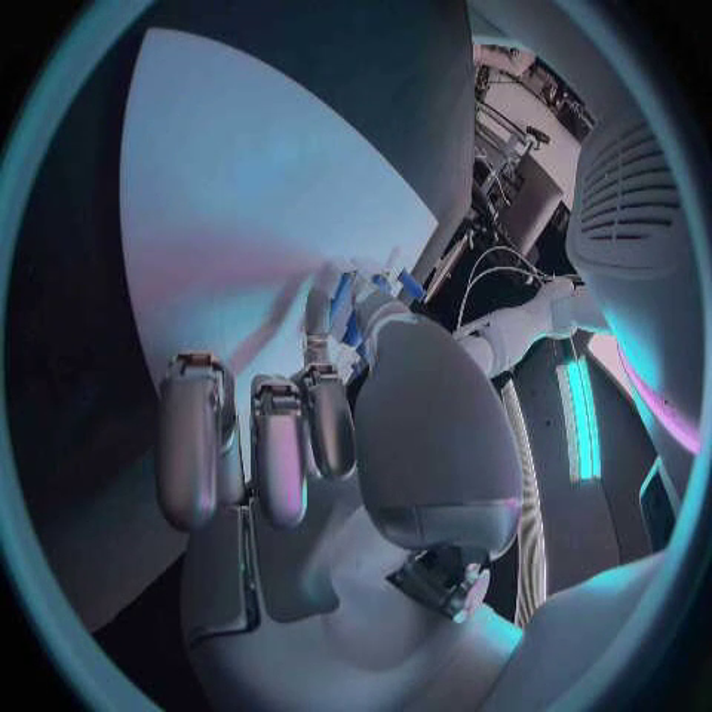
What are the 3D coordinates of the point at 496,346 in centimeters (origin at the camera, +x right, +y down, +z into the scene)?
(31.8, -1.5, 37.1)

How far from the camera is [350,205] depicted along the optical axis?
4.25 inches

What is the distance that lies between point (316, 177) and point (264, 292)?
0.05 m

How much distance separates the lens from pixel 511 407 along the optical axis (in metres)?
2.32

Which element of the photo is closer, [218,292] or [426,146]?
[218,292]

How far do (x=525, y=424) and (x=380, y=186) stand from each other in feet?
9.52

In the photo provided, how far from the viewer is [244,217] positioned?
62mm

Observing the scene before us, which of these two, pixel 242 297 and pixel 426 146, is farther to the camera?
pixel 426 146

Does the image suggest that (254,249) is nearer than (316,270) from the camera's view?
Yes

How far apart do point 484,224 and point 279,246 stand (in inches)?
32.64

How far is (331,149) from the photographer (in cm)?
7.1

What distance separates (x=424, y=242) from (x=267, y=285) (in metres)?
0.30

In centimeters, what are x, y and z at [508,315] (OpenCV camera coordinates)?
(36.6, -7.5, 37.9)

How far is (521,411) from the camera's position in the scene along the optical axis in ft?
6.76

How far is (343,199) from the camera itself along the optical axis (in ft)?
0.33

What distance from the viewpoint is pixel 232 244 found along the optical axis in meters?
0.07

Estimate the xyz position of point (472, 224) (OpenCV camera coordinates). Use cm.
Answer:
(47.3, -40.8, 63.4)

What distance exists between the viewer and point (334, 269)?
0.14m

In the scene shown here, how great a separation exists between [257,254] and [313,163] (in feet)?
0.13

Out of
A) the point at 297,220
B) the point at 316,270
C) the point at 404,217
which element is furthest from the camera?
the point at 404,217

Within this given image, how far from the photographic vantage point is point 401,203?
157mm

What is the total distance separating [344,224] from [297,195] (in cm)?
4.6

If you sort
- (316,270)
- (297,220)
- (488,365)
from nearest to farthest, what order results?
(297,220)
(316,270)
(488,365)
